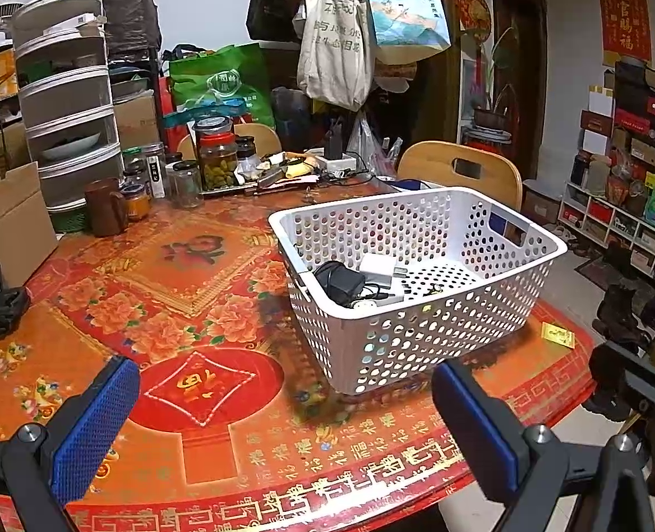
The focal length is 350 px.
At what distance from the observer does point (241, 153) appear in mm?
860

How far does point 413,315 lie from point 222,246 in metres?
0.427

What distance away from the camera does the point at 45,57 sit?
47.5cm

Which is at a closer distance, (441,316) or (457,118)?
(441,316)

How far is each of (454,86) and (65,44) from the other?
2262 millimetres

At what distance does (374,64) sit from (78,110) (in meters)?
0.866

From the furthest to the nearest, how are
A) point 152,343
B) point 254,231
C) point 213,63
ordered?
point 213,63 > point 254,231 > point 152,343

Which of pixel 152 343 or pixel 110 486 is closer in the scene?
pixel 110 486

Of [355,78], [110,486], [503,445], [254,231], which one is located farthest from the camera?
[355,78]

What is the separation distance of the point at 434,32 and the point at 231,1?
0.999 meters

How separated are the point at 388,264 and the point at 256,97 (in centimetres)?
109.6

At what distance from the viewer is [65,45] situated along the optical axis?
1.583 ft

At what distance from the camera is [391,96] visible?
121.6 centimetres

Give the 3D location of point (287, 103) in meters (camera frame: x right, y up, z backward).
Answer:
(-0.153, 0.682, -1.331)

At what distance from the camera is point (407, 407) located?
12.54 inches

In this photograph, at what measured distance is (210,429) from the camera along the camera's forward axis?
289mm

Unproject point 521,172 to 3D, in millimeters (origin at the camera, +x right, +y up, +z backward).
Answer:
(1891, 869, -2844)

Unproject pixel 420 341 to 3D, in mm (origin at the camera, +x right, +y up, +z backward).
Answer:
(83, -67, -293)

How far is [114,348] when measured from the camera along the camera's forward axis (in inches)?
14.44

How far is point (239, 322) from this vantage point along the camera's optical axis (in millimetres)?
426

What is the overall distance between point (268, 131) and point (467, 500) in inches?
56.47

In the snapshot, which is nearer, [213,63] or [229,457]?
[229,457]
